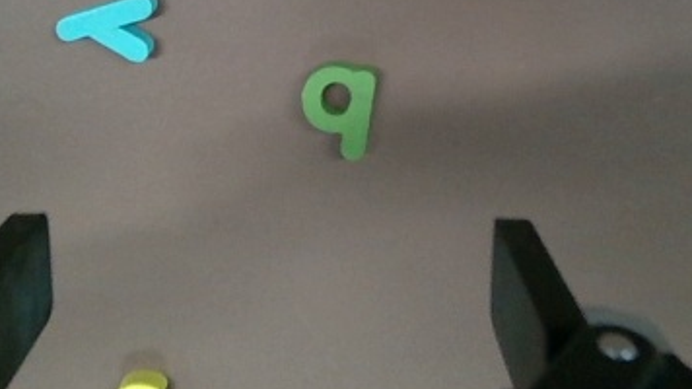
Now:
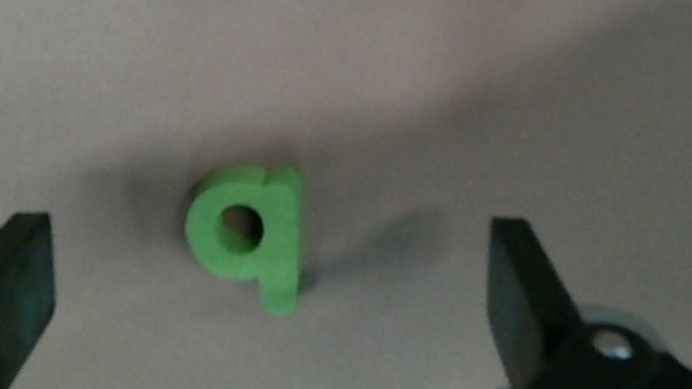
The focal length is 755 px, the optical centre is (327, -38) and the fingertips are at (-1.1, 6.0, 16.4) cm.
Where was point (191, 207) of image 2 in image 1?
[307, 80]
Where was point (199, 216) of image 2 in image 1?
[311, 87]
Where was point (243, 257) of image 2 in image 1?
[335, 117]
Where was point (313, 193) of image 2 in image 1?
[384, 85]
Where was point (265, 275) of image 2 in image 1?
[346, 132]
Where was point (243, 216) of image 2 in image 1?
[339, 89]
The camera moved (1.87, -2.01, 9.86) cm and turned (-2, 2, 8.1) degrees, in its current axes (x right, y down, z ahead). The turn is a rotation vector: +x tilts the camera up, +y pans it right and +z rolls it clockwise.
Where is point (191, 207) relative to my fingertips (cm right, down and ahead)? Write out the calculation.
In image 1: (307, 80)
Lens distortion: small
Corrected for the turn = (307, 80) rotated by (2, -2, -8.1) degrees = (296, 57)
Parallax in y = 57 - 207 = -150 px
Pixels from centre = 57 - (-38) = 95 px
Depth = (focal length · move down - pixels from centre · move ahead) / parallax = (755 · (-2.01) - 95 · 9.86) / (-150) = (-1517.55 - 936.7) / (-150) = -2454.25 / (-150) = 16.4 cm
Right of the camera = (x - centre x) · depth / focal length = (191 - 327) · 16.4 / 755 = -3.0 cm
Down from the camera = (y - centre y) · depth / focal length = (207 - (-38)) · 16.4 / 755 = 5.3 cm
Offset = (right, down, depth) - fingertips = (-3.0, 5.3, 16.4) - (-1.1, 6.0, 16.4) = (-1.9, -0.7, 0.0) cm
Between the fingers? yes
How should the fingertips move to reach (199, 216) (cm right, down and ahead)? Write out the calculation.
In image 1: (311, 87)
Lens distortion: small
Corrected for the turn = (311, 87) rotated by (2, -2, -8.1) degrees = (301, 63)
Parallax in y = 63 - 216 = -153 px
Pixels from centre = 63 - (-38) = 101 px
Depth = (focal length · move down - pixels from centre · move ahead) / parallax = (755 · (-2.01) - 101 · 9.86) / (-153) = (-1517.55 - 995.86) / (-153) = -2513.41 / (-153) = 16.4 cm
Right of the camera = (x - centre x) · depth / focal length = (199 - 327) · 16.4 / 755 = -2.8 cm
Down from the camera = (y - centre y) · depth / focal length = (216 - (-38)) · 16.4 / 755 = 5.5 cm
Offset = (right, down, depth) - fingertips = (-2.8, 5.5, 16.4) - (-1.1, 6.0, 16.4) = (-1.7, -0.5, 0.0) cm
Between the fingers? yes
